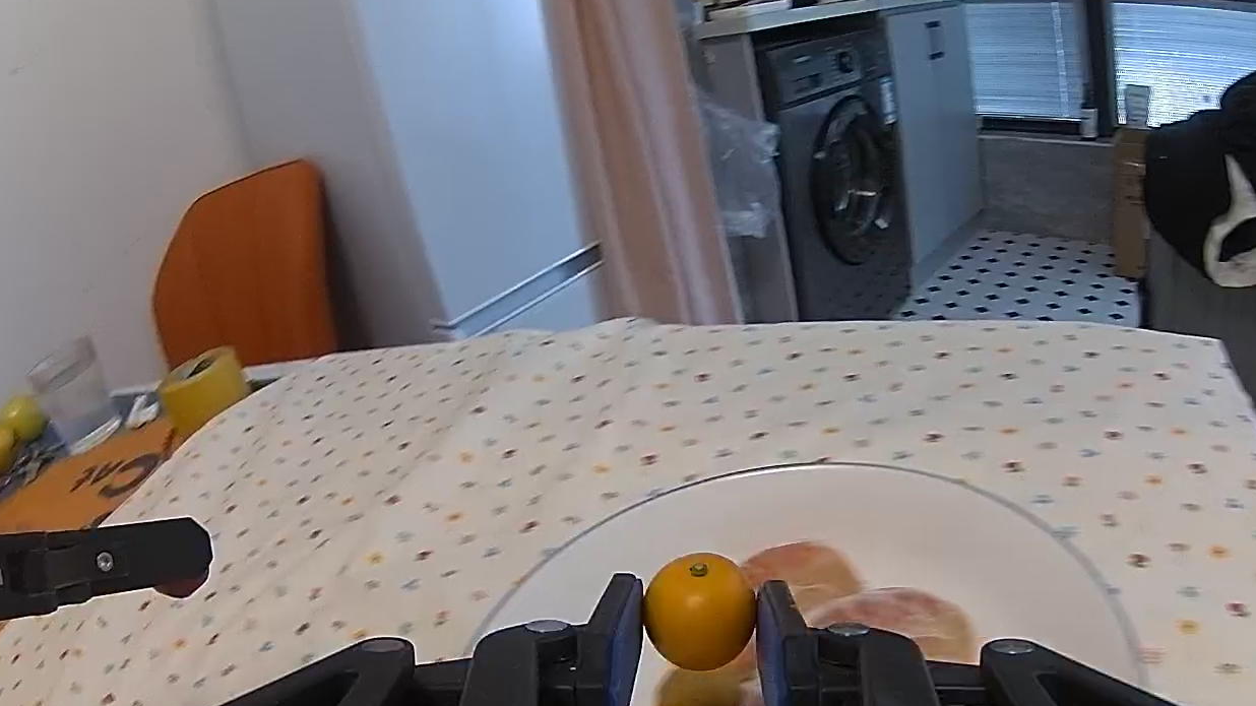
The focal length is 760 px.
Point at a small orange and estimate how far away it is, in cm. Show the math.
Location: (696, 601)
Endpoints: (699, 554), (699, 670)
Span in pixels = 670 - 554 = 116 px
Real span: about 2.1 cm
Depth = focal length * real span / span in pixels = 760 * 2.1 / 116 = 13.8 cm
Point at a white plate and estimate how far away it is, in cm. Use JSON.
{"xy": [945, 537], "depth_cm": 25.2}
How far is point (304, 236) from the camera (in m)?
1.004
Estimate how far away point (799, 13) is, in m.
1.510
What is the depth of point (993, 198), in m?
2.529
